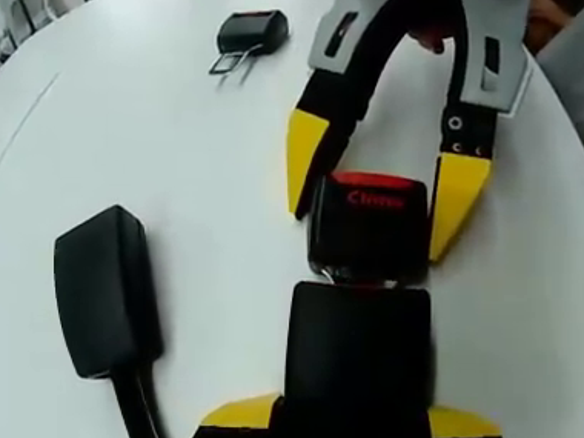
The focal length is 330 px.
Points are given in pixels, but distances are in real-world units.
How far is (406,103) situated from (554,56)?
182mm

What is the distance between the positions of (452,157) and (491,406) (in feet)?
0.355

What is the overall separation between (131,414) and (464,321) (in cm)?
15.8

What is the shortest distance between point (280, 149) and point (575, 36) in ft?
0.920

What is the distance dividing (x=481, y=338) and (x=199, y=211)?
0.506ft

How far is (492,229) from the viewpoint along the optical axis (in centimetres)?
14.3

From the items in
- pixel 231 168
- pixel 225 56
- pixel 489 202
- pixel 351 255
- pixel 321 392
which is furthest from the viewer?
pixel 225 56

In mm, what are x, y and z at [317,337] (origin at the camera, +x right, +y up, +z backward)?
(8, -39, -102)

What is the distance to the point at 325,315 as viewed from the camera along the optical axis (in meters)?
0.104

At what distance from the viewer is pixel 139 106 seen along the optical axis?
234 mm

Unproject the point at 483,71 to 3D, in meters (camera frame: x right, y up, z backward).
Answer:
(0.075, 0.063, -0.107)

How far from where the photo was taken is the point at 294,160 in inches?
5.91

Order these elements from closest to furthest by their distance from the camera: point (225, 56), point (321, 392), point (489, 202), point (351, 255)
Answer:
point (321, 392)
point (351, 255)
point (489, 202)
point (225, 56)

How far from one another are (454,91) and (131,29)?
16.22 inches

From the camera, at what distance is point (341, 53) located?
0.448 feet

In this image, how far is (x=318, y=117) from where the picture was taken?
0.465ft

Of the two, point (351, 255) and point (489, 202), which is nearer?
point (351, 255)

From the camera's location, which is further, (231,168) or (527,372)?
(231,168)

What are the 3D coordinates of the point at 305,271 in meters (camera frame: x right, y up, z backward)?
(0.006, -0.024, -0.147)

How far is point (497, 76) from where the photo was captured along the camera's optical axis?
4.14 inches

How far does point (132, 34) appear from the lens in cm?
32.7

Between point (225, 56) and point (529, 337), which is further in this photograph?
point (225, 56)

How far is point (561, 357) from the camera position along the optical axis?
4.10 inches
